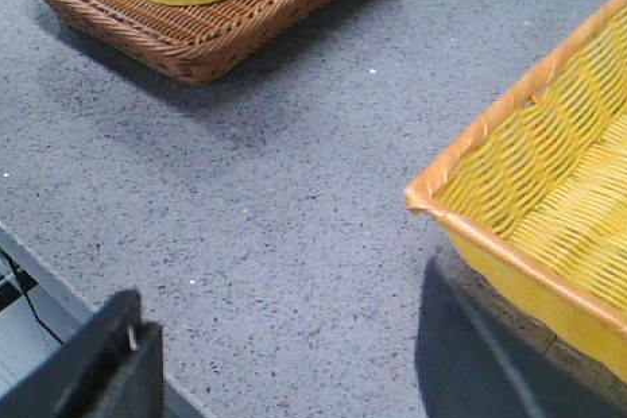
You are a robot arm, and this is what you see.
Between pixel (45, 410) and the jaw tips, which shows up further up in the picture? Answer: the jaw tips
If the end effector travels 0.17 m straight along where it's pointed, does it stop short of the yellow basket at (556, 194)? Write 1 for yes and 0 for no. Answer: 1
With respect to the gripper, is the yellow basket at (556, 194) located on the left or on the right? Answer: right
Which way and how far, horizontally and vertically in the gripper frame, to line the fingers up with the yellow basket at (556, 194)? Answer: 0.174 m to the right, 0.102 m down
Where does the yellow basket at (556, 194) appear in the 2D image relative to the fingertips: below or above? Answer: above
